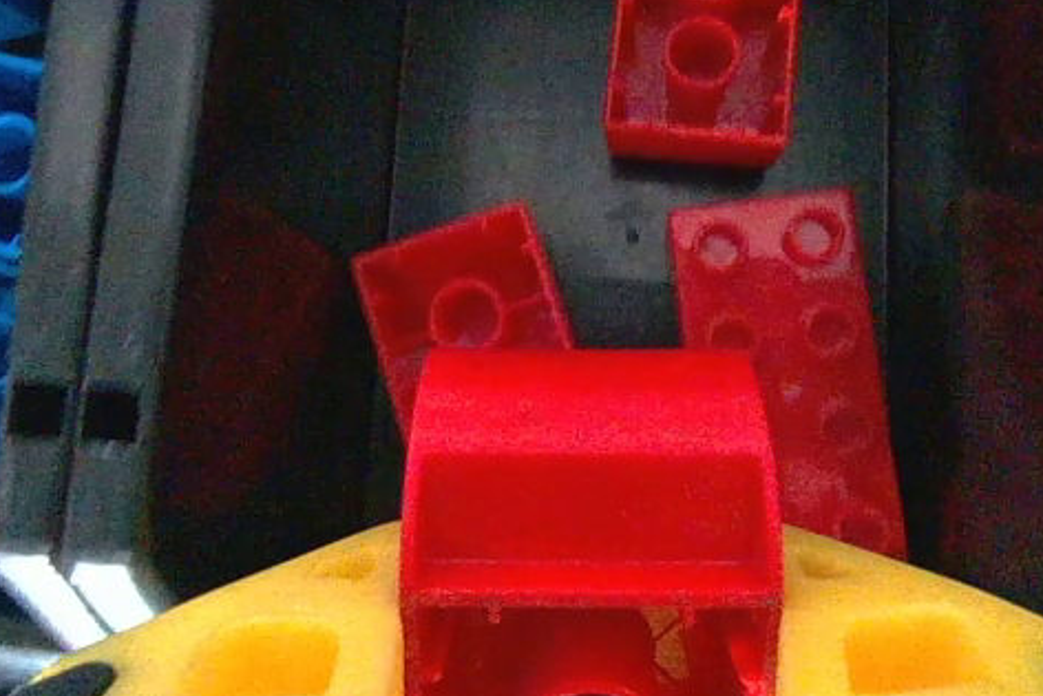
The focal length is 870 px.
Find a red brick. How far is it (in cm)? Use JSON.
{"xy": [588, 478], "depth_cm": 6.7}
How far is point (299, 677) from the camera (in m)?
0.07
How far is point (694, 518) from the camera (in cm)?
6.8
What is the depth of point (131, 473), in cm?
9.5
